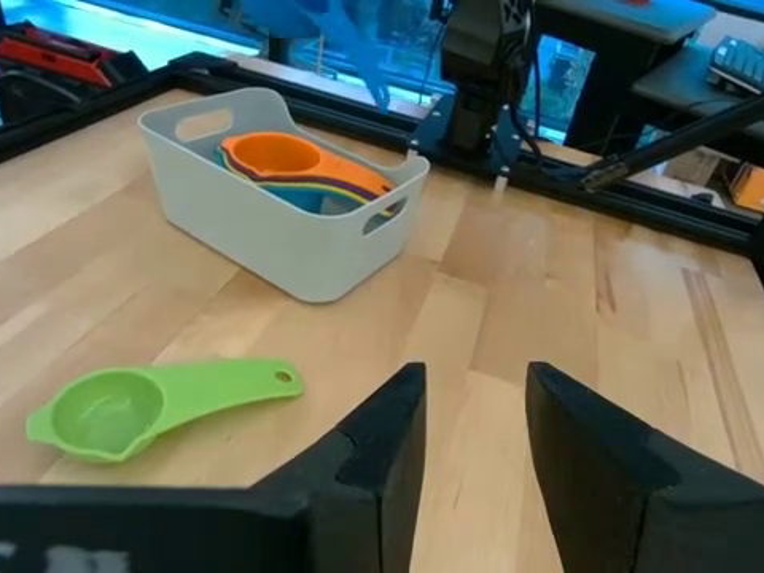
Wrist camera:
The forward distance from the fingertips along the tool axis to the green cup @ <152, 405> is 0.14 m.
The gripper is lined up with the green cup @ <152, 405> once it moves 0.16 m left and 0.09 m down.
